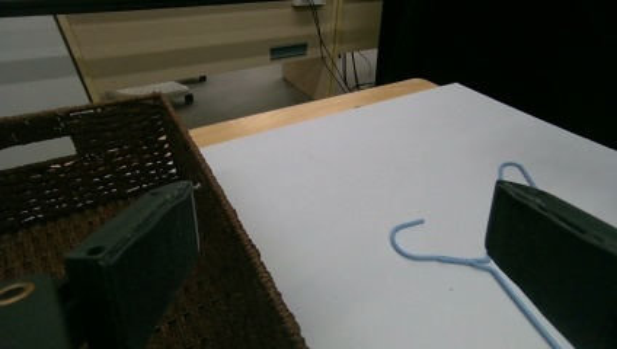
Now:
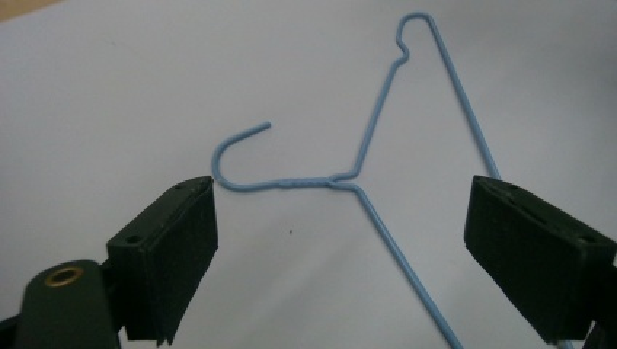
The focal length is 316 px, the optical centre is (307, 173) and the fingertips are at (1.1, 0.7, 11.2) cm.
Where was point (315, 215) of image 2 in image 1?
[466, 282]
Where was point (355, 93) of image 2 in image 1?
[479, 208]
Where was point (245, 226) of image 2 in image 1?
[419, 281]
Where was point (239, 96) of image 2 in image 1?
[400, 200]
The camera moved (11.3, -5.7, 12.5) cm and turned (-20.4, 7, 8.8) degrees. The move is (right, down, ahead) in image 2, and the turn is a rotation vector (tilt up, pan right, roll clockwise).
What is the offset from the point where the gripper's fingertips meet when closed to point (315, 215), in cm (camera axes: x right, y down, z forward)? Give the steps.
Same point in image 1: (466, 282)
Lens distortion: small
Without the rotation = (466, 282) rotated by (20.4, -7, -8.8) degrees = (420, 143)
Disparity in x = 420 - 315 = 105 px
Pixels from centre = 420 - 307 = 113 px
Depth = (focal length * move right - pixels from centre * move ahead) / disparity = (316 * 11.3 - 113 * 12.5) / 105 = (3570.8 - 1412.5) / 105 = 2158.3 / 105 = 20.6 cm
Right of the camera = (x - centre x) * depth / focal length = (315 - 307) * 20.6 / 316 = 0.5 cm
Down from the camera = (y - centre y) * depth / focal length = (215 - 173) * 20.6 / 316 = 2.7 cm
From the fingertips = (right, down, depth) - fingertips = (0.5, 2.7, 20.6) - (1.1, 0.7, 11.2) = (-0.6, 2.0, 9.4) cm
Is that point where the fingertips would close? no
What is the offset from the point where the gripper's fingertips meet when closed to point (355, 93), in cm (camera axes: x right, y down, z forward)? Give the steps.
Same point in image 1: (479, 208)
Lens distortion: small
Without the rotation = (479, 208) rotated by (20.4, -7, -8.8) degrees = (432, 71)
Disparity in x = 432 - 355 = 77 px
Pixels from centre = 432 - 307 = 125 px
Depth = (focal length * move right - pixels from centre * move ahead) / disparity = (316 * 11.3 - 125 * 12.5) / 77 = (3570.8 - 1562.5) / 77 = 2008.3 / 77 = 26.1 cm
Right of the camera = (x - centre x) * depth / focal length = (355 - 307) * 26.1 / 316 = 4.0 cm
Down from the camera = (y - centre y) * depth / focal length = (93 - 173) * 26.1 / 316 = -6.6 cm
From the fingertips = (right, down, depth) - fingertips = (4.0, -6.6, 26.1) - (1.1, 0.7, 11.2) = (2.9, -7.3, 14.9) cm
Is that point where the fingertips would close? no
